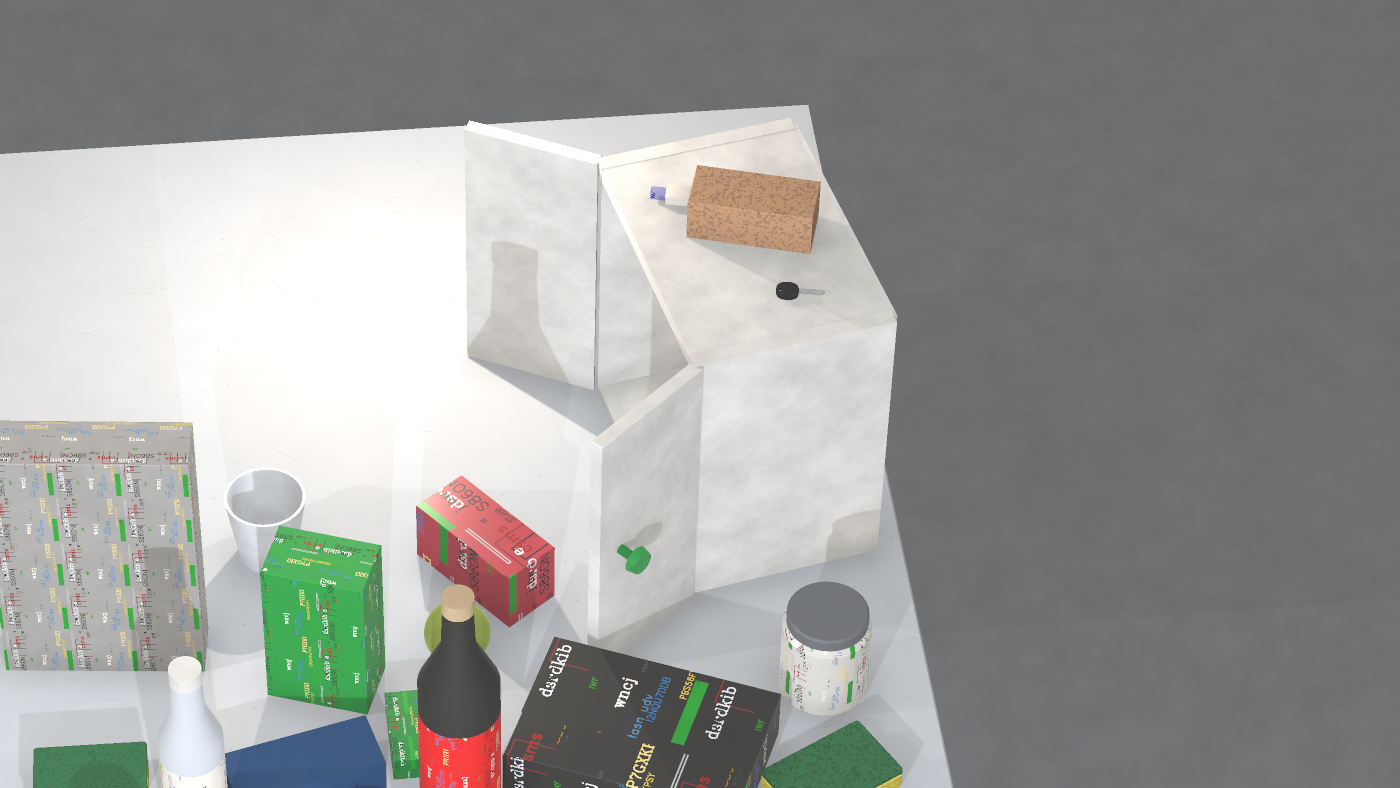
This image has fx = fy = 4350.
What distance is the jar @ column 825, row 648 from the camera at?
4.11 m
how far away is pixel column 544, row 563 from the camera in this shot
4.23 m
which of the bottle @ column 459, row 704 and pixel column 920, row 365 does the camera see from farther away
pixel column 920, row 365
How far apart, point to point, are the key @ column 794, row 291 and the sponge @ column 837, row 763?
0.45 m
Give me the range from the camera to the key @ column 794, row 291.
4.13 m
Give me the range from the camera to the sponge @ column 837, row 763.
4.11 m
